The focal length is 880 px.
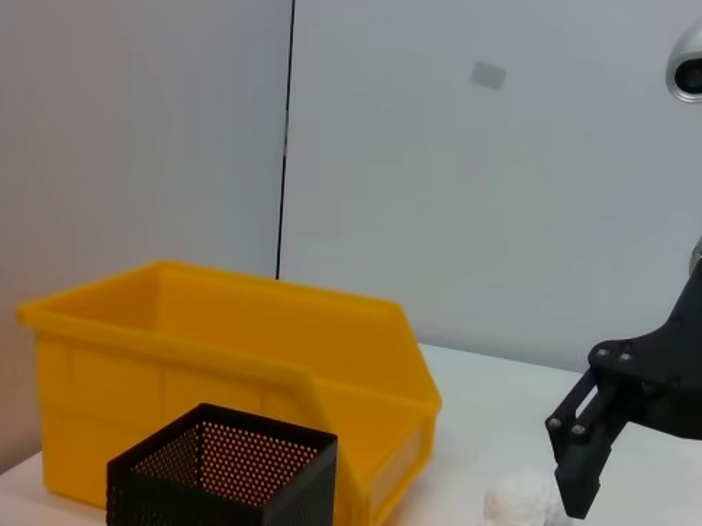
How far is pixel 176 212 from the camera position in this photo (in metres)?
0.716

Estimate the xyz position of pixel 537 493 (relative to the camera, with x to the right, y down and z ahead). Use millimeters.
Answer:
(104, 128, 497)

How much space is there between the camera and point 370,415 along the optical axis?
568mm

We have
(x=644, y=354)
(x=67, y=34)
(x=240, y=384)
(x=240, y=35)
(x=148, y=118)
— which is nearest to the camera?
(x=644, y=354)

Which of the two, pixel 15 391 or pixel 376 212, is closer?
pixel 15 391

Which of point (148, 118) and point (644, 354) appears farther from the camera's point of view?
point (148, 118)

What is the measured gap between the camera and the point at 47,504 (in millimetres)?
532

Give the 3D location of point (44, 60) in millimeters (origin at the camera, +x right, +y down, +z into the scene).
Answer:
(-191, -127, 552)

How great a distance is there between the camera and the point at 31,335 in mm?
584

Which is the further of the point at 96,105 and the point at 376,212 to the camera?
the point at 376,212

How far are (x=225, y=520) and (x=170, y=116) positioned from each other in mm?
420

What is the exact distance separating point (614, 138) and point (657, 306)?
6.21 inches

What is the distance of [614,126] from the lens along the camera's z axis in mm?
779

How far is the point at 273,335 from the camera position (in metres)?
0.590

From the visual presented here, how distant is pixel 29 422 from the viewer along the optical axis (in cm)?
59.8

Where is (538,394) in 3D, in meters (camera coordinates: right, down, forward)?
(0.158, 0.111, 0.749)

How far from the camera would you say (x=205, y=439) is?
0.419 metres

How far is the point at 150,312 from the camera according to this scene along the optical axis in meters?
0.611

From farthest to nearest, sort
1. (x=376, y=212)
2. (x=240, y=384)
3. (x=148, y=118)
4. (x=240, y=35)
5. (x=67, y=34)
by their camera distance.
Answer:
(x=376, y=212)
(x=240, y=35)
(x=148, y=118)
(x=67, y=34)
(x=240, y=384)

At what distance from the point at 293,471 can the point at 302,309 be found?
0.616 feet

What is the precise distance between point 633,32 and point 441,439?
388mm

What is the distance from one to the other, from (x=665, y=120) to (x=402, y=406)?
0.383 m

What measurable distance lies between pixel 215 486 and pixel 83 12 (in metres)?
0.331
